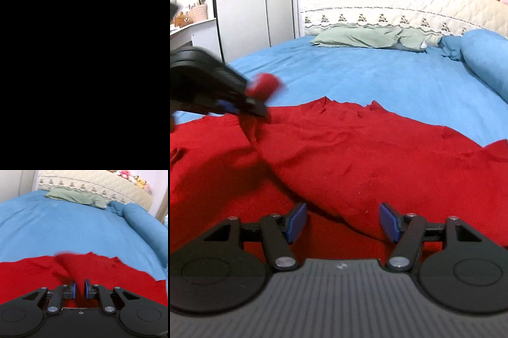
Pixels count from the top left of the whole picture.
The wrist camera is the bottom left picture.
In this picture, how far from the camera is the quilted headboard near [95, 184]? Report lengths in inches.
42

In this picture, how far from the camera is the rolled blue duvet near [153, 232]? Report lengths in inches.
19

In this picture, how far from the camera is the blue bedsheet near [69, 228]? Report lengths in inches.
17

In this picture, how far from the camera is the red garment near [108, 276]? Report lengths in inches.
10

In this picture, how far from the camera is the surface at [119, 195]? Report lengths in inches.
44

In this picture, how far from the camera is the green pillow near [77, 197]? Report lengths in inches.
35

